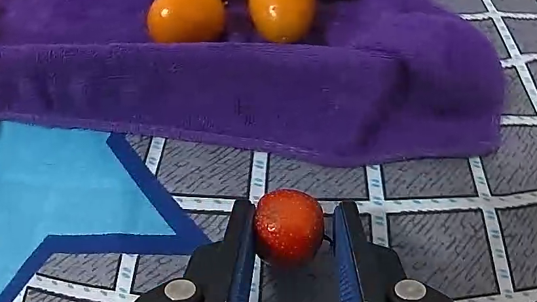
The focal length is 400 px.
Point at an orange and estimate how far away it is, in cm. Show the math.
Pixel: (281, 0)
Opposite edges: (248, 4), (315, 4)
Size in the image = 315 - 248 = 67 px
True size ≈ 3.1 cm
Depth = focal length × true size / size in the image = 400 × 3.1 / 67 = 18.5 cm
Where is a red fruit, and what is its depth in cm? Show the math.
Pixel: (288, 219)
Opposite edges: (288, 189), (288, 266)
Size in the image = 266 - 189 = 77 px
True size ≈ 2.2 cm
Depth = focal length × true size / size in the image = 400 × 2.2 / 77 = 11.4 cm
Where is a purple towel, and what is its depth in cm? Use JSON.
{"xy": [390, 76], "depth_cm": 13.6}
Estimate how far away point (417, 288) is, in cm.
7.7
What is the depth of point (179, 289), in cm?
7.6
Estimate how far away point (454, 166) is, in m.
0.15
